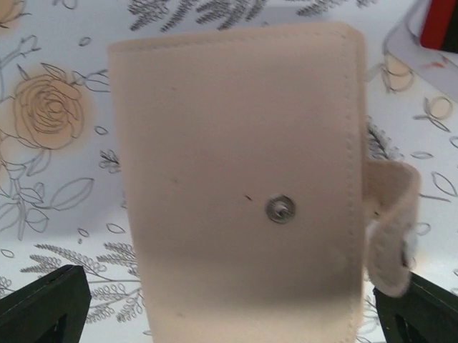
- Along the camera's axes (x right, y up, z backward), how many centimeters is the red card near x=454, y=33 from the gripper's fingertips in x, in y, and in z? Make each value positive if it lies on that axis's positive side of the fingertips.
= 6.7, 7.6, 0.3
